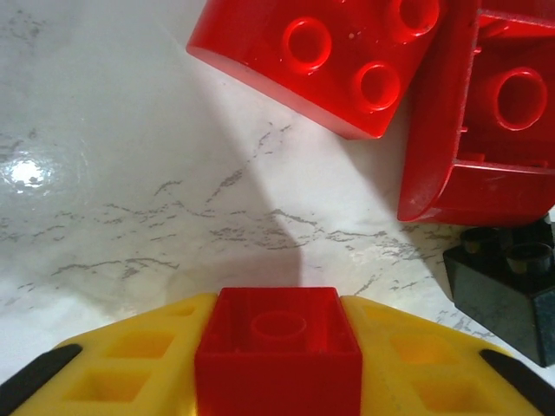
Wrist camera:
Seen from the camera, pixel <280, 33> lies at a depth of 65 mm.
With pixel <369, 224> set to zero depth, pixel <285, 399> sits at -32 mm.
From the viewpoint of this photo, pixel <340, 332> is 77 mm away.
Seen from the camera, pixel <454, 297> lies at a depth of 103 mm.
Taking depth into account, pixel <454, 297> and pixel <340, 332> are 48 mm apart.
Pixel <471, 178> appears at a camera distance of 74 mm.
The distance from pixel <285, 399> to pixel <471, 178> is 61 mm.
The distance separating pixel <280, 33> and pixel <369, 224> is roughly 56 mm.
